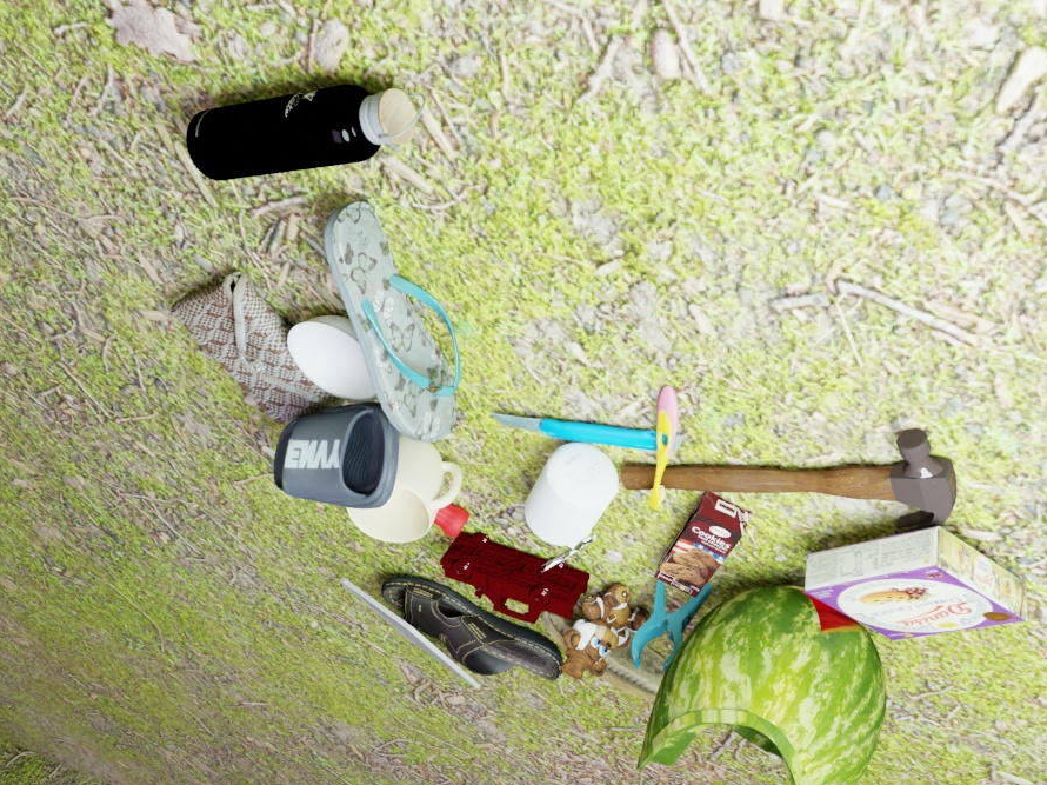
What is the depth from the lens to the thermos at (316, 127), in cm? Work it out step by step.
Edges: (187, 146), (418, 113)
Physical span parallel to the image plane ≈ 19.2 cm
Span in the image = √((418 - 187)² + (146 - 113)²) = 233 px
Focal length ≈ 1080 px
Depth = focal length · physical span / span in the image = 1080 · 19.2 / 233 = 89.0 cm
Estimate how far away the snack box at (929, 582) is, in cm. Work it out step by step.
Edges: (811, 596), (1005, 569)
Physical span parallel to the image plane ≈ 18.1 cm
Span in the image = √((1005 - 811)² + (596 - 569)²) = 196 px
Depth = focal length · physical span / span in the image = 1080 · 18.1 / 196 = 99.7 cm
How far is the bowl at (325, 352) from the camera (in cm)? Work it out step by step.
Edges: (320, 315), (351, 400)
Physical span parallel to the image plane ≈ 9.2 cm
Span in the image = √((351 - 320)² + (400 - 315)²) = 90 px
Depth = focal length · physical span / span in the image = 1080 · 9.2 / 90 = 110.4 cm
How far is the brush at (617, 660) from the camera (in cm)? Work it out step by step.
Edges: (543, 627), (661, 671)
Physical span parallel to the image plane ≈ 15.5 cm
Span in the image = √((661 - 543)² + (671 - 627)²) = 126 px
Depth = focal length · physical span / span in the image = 1080 · 15.5 / 126 = 132.9 cm
